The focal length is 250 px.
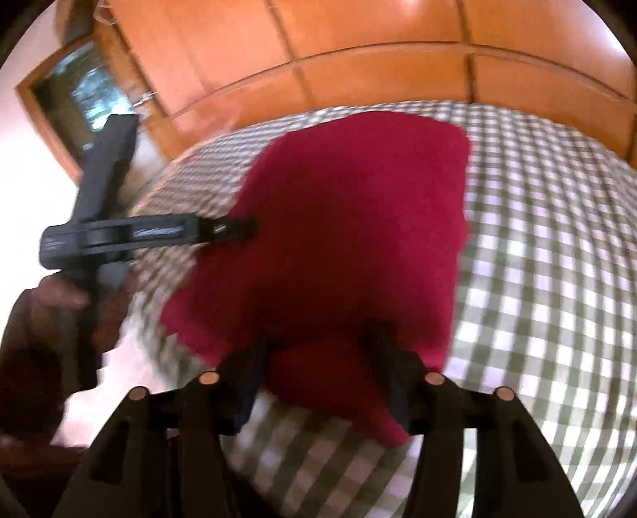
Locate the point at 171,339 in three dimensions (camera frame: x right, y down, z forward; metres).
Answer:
(-0.158, 0.085, 0.229)

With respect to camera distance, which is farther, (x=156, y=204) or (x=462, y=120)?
(x=156, y=204)

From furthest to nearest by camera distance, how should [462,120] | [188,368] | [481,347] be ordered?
[462,120] > [188,368] > [481,347]

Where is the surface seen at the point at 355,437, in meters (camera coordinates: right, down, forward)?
(0.024, 0.112, 0.130)

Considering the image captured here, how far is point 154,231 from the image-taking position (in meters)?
0.104

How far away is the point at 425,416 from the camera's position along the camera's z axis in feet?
0.196

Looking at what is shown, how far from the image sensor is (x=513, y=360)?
4.80 inches

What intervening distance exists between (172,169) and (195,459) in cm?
77.4

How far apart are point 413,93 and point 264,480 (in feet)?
1.989

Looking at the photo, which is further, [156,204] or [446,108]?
[156,204]

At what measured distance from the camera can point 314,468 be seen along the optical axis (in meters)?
0.124

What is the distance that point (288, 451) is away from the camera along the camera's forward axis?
0.449 feet

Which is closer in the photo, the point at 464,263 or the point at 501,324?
the point at 501,324

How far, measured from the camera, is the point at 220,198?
1.265ft

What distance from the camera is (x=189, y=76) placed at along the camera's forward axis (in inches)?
24.06

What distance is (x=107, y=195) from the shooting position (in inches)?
3.88

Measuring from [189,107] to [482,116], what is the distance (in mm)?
943

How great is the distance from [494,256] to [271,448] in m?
0.229

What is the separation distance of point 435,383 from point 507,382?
106 mm

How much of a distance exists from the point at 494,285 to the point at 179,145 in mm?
1300

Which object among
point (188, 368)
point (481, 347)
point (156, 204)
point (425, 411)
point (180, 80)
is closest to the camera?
point (425, 411)

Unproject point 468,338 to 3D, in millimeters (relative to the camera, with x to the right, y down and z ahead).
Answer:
(103, 54, 146)

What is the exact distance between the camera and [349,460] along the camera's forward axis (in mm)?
121
